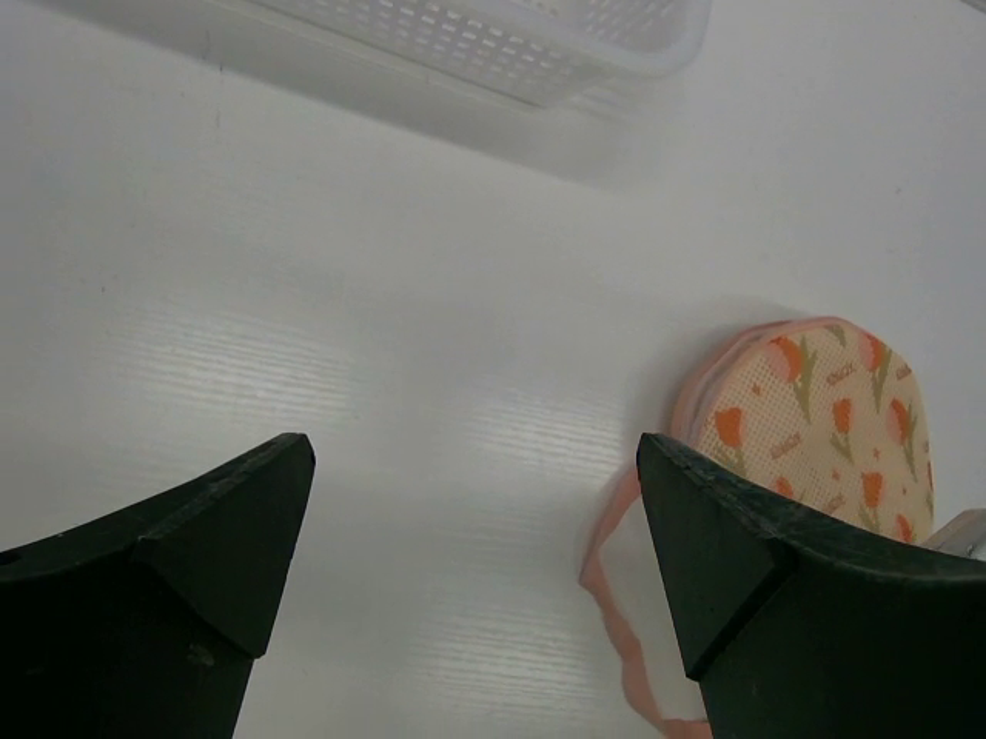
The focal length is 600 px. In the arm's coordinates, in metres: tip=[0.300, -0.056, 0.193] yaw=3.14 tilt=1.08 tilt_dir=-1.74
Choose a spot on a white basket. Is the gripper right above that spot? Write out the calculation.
White basket: at (535, 53)
Where the gripper would land: (386, 464)
Gap right in the image ≈ 0.052 m
Gap up in the image ≈ 0.185 m
Image right, in the arm's axes = (cos(yaw), sin(yaw)) = (cos(3.14), sin(3.14)) = (-1.000, 0.002)
Image up, in the arm's axes = (-sin(yaw), cos(yaw)) = (-0.002, -1.000)
Move = gap right × image right + gap up × image up = 0.052 × (-1.000, 0.002) + 0.185 × (-0.002, -1.000) = (-0.052, -0.185) m
New position = tip + move = (0.300, -0.056) + (-0.052, -0.185) = (0.248, -0.241) m
Length of the move = √((-0.052)² + (-0.185)²) = 0.192 m
Lined up (within 0.02 m)? 0.192 ≥ 0.02, so no
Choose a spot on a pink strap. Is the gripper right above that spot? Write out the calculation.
Pink strap: at (593, 581)
Where the gripper would land: (386, 464)
Gap right in the image ≈ 0.120 m
Gap up in the image ≈ -0.066 m
Image right, in the arm's axes = (cos(yaw), sin(yaw)) = (cos(3.14), sin(3.14)) = (-1.000, 0.002)
Image up, in the arm's axes = (-sin(yaw), cos(yaw)) = (-0.002, -1.000)
Move = gap right × image right + gap up × image up = 0.120 × (-1.000, 0.002) + (-0.066) × (-0.002, -1.000) = (-0.120, 0.066) m
New position = tip + move = (0.300, -0.056) + (-0.120, 0.066) = (0.180, 0.010) m
Length of the move = √((-0.120)² + 0.066²) = 0.137 m
Lined up (within 0.02 m)? 0.137 ≥ 0.02, so no
